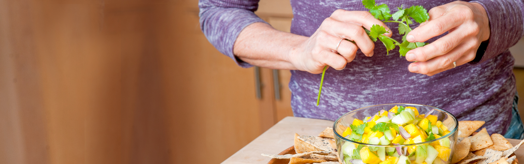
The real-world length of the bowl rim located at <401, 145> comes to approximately 0.162 metres.
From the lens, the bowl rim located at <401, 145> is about 0.611 metres away.
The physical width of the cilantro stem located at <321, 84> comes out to 0.003 metres.
